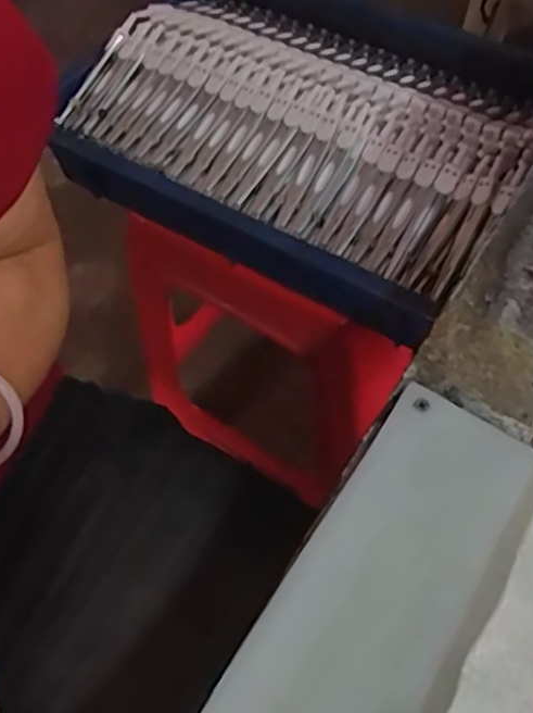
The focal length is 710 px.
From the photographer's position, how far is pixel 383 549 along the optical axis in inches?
10.06

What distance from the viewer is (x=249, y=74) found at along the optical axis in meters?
0.584

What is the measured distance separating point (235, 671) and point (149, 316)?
0.519 meters

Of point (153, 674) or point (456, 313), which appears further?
point (153, 674)

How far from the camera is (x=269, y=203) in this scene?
54.0 cm

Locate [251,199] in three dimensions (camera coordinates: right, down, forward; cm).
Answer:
(-1.2, -12.3, 54.7)

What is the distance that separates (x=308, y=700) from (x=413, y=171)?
0.388 m

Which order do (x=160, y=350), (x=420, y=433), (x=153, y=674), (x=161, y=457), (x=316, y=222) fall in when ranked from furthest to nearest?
(x=160, y=350), (x=316, y=222), (x=161, y=457), (x=153, y=674), (x=420, y=433)

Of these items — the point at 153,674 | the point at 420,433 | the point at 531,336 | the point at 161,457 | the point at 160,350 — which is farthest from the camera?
the point at 160,350

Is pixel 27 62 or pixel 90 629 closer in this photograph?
pixel 27 62

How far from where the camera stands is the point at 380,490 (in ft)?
0.889

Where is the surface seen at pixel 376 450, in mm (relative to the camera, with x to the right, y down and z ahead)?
(44, 38, 284)

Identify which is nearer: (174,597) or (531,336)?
(531,336)

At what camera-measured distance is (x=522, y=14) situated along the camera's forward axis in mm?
971

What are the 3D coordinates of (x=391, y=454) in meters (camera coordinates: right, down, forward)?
(0.050, 0.039, 0.281)

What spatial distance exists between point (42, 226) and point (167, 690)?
245 mm

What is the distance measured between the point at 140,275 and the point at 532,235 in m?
0.438

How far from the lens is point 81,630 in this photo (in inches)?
14.56

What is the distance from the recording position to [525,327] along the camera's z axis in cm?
31.8

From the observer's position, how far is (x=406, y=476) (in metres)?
0.274

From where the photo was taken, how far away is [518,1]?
0.968m

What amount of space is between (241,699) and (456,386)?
15.0 cm

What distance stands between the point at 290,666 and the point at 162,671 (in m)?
0.145
